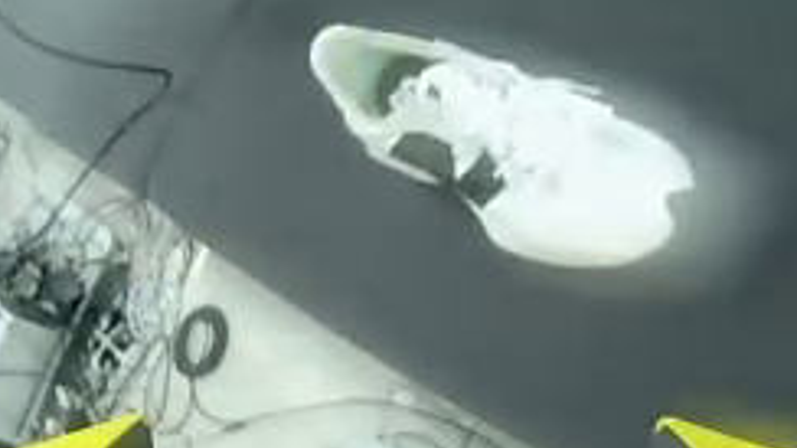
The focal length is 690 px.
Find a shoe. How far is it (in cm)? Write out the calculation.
Position in the image: (569, 188)
Edge pixels: (470, 208), (516, 69)
Apparent size = sqrt((516 - 470)^2 + (208 - 69)^2) = 146 px
Physical size: about 9.3 cm
Distance from the camera = focal length * physical size / apparent size = 690 * 9.3 / 146 = 44.0 cm
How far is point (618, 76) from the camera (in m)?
0.498
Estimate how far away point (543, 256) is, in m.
0.422
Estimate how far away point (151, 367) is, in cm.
178.2
